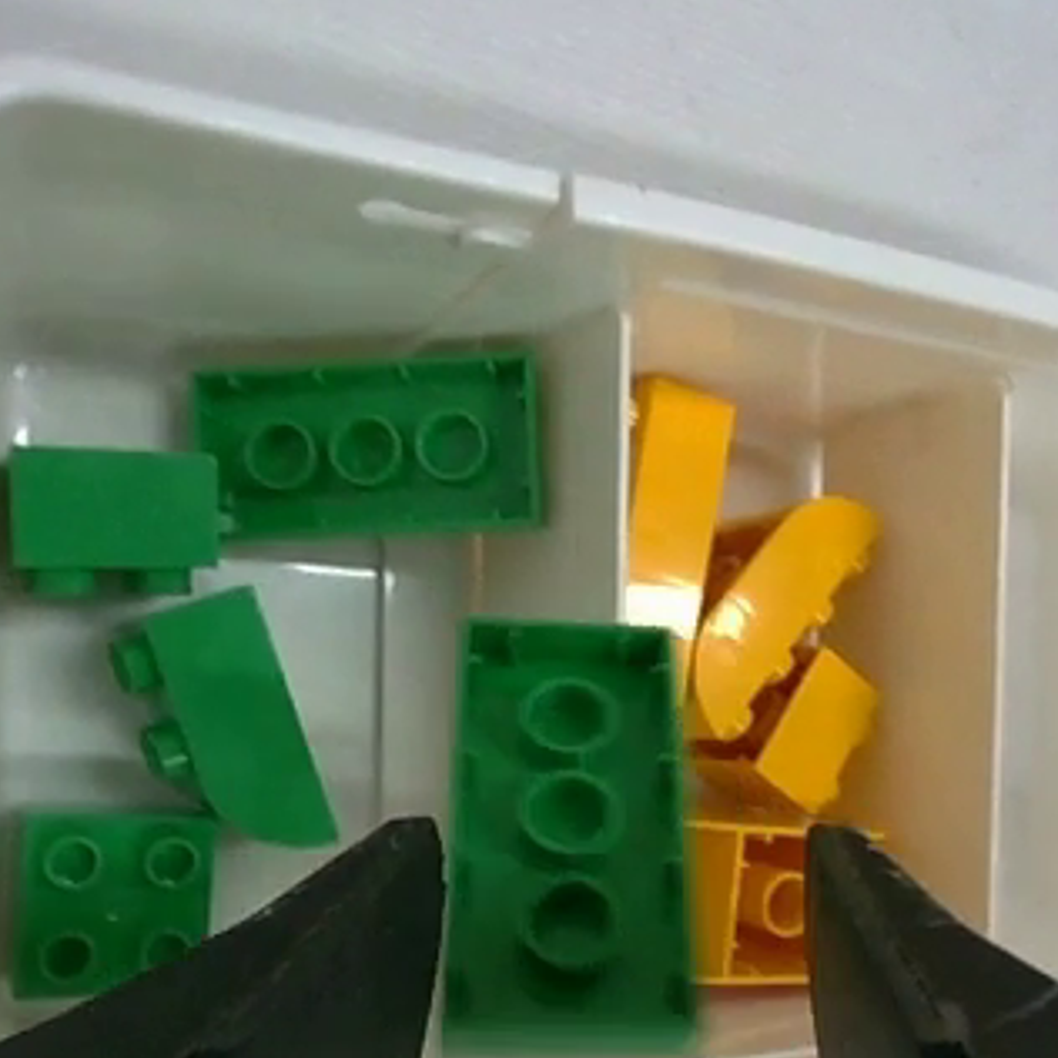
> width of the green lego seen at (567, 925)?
27 millimeters
